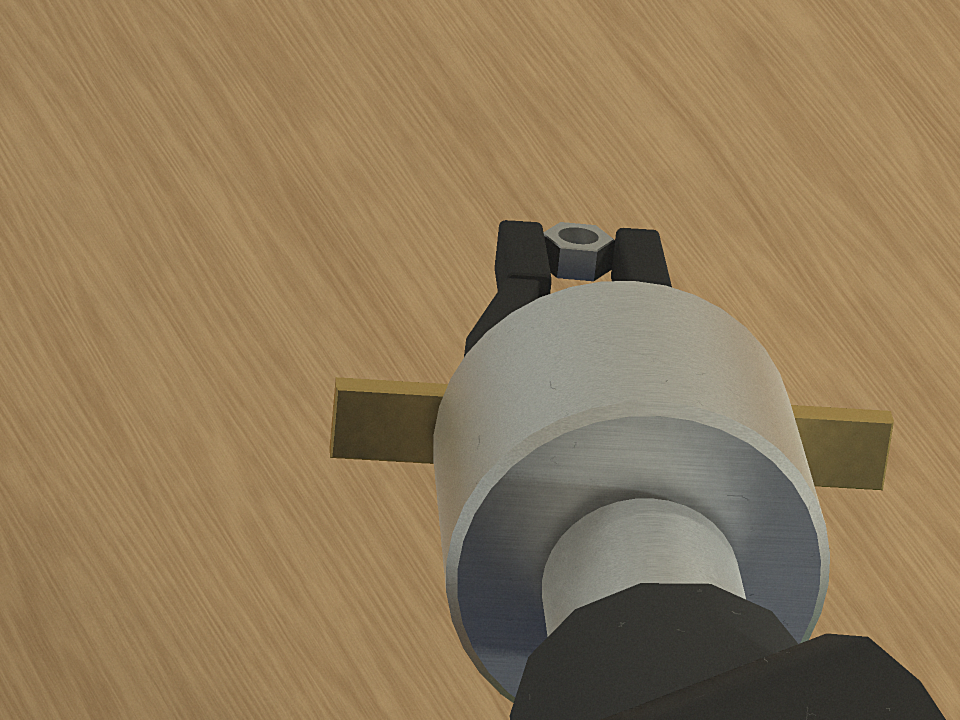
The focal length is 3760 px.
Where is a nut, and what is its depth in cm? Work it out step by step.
Pixel: (579, 251)
Endpoints: (546, 248), (612, 254)
Size in the image = sqrt((612 - 546)**2 + (254 - 248)**2) = 66 px
Real size ~ 1.7 cm
Distance = focal length * real size / size in the image = 3760 * 1.7 / 66 = 96.8 cm
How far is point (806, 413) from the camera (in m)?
0.852
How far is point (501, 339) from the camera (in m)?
0.825
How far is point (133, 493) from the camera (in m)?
2.434
